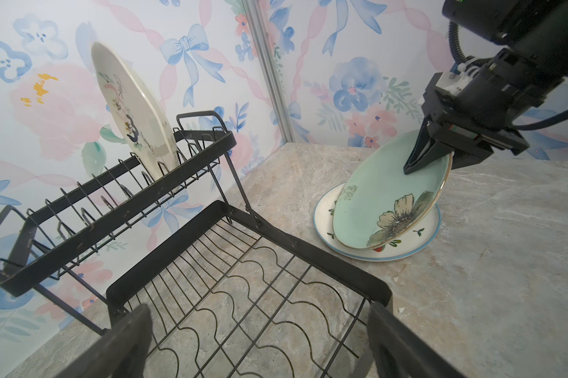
Lateral offset, tool tip to the plate located at (387, 199)? No need to be exact. Say it as you would aloud.
two hundred six millimetres to the right
Teleop check — nudging the hand 300 millimetres forward, would it still be short of the plate located at (387, 199)? (yes/no)
no
